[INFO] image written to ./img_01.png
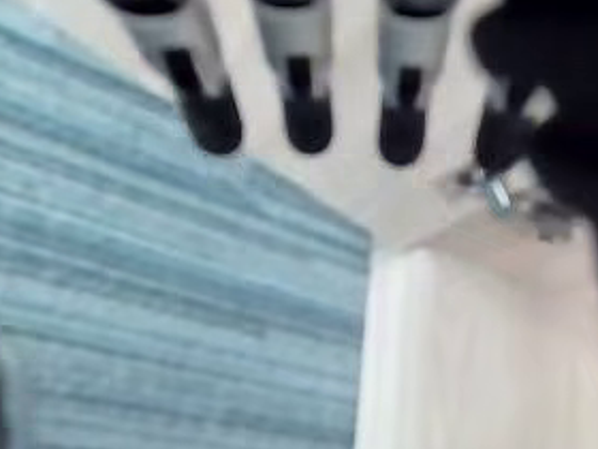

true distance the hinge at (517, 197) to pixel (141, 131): 0.27 m.
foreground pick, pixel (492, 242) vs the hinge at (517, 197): The hinge at (517, 197).
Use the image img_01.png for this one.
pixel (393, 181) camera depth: 0.43 m.
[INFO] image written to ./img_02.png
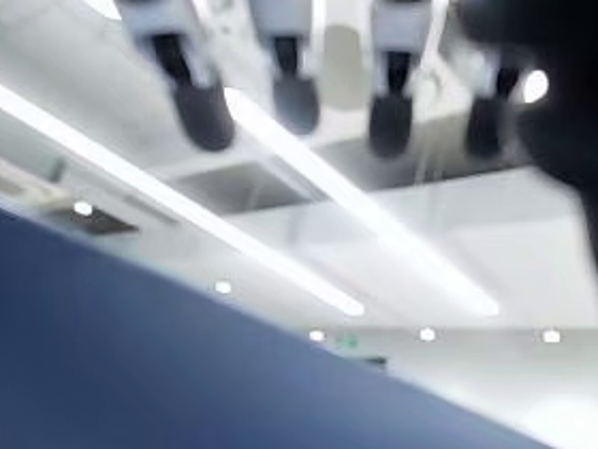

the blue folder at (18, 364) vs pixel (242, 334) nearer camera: The blue folder at (18, 364).
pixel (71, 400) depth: 0.10 m.
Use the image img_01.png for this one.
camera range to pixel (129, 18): 0.11 m.
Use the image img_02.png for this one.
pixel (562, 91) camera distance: 0.06 m.
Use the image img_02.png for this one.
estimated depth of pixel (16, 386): 0.10 m.
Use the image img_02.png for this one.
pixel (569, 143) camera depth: 0.06 m.
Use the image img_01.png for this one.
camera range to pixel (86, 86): 0.48 m.
